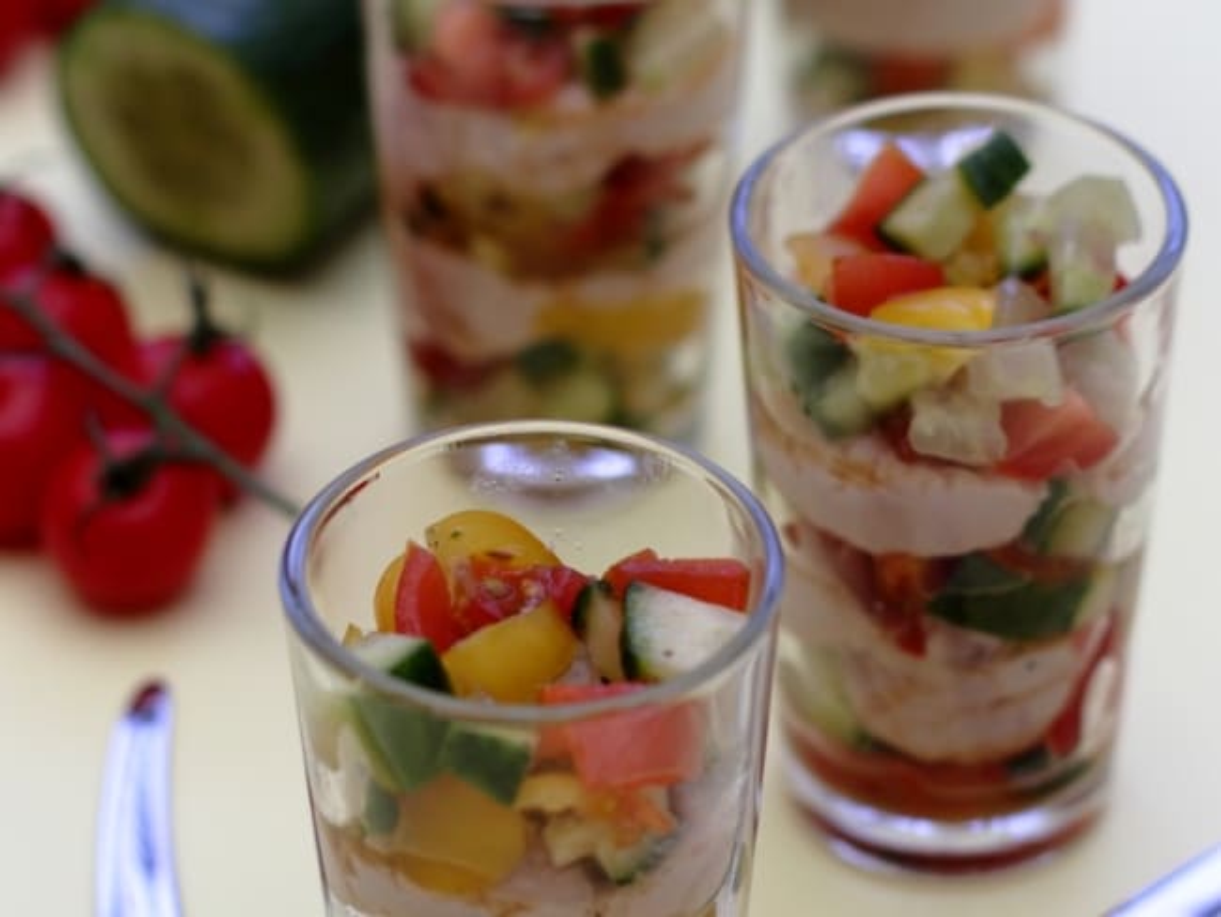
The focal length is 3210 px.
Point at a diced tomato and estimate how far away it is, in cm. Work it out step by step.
Position in the image: (628, 739)
Endpoints: (540, 699), (701, 756)
Apparent size = √((701 − 540)² + (756 − 699)²) = 171 px
Physical size ≈ 1.9 cm
Distance from the camera = focal length × physical size / apparent size = 3210 × 1.9 / 171 = 35.7 cm
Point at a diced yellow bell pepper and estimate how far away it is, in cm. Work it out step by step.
Position in the image: (626, 322)
Endpoints: (536, 326), (703, 318)
Apparent size = √((703 − 536)² + (326 − 318)²) = 167 px
Physical size ≈ 2.7 cm
Distance from the camera = focal length × physical size / apparent size = 3210 × 2.7 / 167 = 51.9 cm
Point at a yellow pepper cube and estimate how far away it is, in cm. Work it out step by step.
Position in the image: (513, 656)
Endpoints: (449, 679), (573, 634)
Apparent size = √((573 − 449)² + (679 − 634)²) = 132 px
Physical size ≈ 1.5 cm
Distance from the camera = focal length × physical size / apparent size = 3210 × 1.5 / 132 = 36.5 cm
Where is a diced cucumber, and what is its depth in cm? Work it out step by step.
Position in the image: (1007, 602)
Endpoints: (934, 596), (1079, 609)
Apparent size = √((1079 − 934)² + (609 − 596)²) = 146 px
Physical size ≈ 1.9 cm
Distance from the camera = focal length × physical size / apparent size = 3210 × 1.9 / 146 = 41.8 cm
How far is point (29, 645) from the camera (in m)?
0.498
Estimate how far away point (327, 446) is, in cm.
54.6
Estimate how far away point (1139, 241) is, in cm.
42.8
